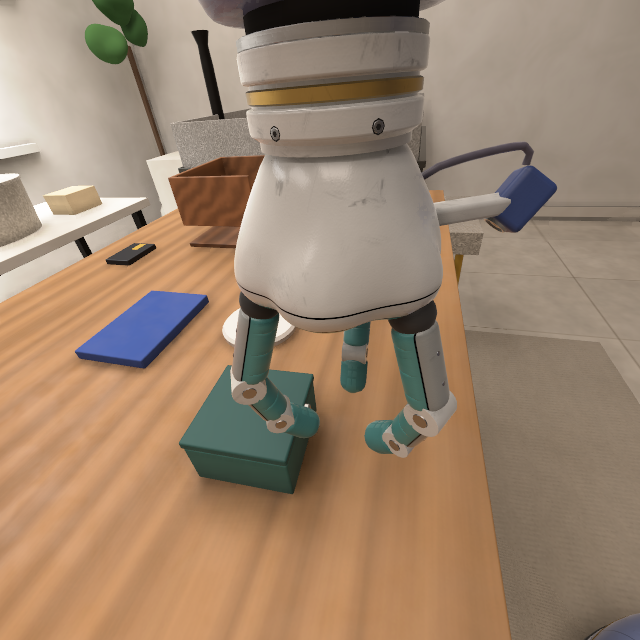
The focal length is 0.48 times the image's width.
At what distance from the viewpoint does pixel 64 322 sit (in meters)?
0.520

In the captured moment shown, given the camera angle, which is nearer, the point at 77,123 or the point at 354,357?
the point at 354,357

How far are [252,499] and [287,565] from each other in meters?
0.058

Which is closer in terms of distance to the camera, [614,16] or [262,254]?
[262,254]

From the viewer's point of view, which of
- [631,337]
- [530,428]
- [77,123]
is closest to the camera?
[530,428]

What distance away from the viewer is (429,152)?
8.625 ft

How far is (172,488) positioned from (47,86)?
3024 mm

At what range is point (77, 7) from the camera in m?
2.271

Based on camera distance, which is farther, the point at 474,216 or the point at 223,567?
the point at 223,567

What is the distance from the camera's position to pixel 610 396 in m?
1.234

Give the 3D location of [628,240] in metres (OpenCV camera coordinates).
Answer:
(2.204, -0.568, 2.295)

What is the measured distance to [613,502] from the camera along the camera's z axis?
36.97 inches

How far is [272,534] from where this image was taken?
0.817 feet

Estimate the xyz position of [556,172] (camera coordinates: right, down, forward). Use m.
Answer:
(1.834, -1.144, 2.492)

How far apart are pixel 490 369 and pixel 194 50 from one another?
10.632 feet

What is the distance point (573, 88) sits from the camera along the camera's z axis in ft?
7.197

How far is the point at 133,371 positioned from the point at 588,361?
5.603 feet

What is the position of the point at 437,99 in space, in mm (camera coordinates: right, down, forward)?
(883, -1658, 2415)

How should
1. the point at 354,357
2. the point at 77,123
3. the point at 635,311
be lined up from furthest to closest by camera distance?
the point at 77,123 → the point at 635,311 → the point at 354,357

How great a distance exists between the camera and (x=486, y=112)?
2387 millimetres

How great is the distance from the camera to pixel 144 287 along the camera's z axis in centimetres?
59.7

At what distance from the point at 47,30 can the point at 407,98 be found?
10.729 feet

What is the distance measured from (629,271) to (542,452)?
5.337 ft
